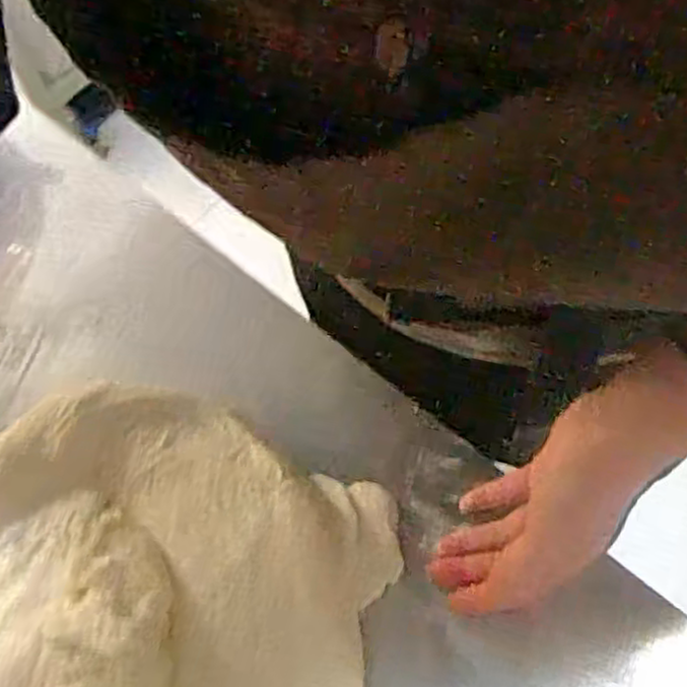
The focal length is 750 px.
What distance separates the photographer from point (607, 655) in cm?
38.3

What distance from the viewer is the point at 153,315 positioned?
0.605m

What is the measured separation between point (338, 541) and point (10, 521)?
0.554 feet

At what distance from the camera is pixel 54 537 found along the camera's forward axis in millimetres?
395

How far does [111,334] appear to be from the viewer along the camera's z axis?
23.25 inches

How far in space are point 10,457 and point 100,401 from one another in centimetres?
5.3

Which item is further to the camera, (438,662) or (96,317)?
(96,317)

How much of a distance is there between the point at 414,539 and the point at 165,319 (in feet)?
0.911

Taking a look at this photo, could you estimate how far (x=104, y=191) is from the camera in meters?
0.618

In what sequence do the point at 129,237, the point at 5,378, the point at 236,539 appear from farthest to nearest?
the point at 129,237, the point at 5,378, the point at 236,539

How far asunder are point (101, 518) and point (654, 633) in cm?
30.2

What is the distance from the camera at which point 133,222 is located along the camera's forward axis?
2.030ft

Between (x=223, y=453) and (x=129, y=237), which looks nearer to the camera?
(x=223, y=453)

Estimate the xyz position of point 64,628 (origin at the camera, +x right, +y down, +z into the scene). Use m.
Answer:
(-0.126, 0.132, 0.355)

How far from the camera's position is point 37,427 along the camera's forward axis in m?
0.430

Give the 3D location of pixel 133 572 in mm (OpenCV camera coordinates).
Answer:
(-100, 113, 375)

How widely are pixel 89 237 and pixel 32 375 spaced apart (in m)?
0.117

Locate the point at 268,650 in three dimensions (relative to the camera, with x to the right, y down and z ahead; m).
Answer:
(-0.037, 0.160, 0.386)

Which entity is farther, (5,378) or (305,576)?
(5,378)

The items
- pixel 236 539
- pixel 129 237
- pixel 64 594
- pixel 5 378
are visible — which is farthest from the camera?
pixel 129 237

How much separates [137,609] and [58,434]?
4.60 inches

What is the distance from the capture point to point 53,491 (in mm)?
413

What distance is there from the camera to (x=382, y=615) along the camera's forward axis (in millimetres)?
424
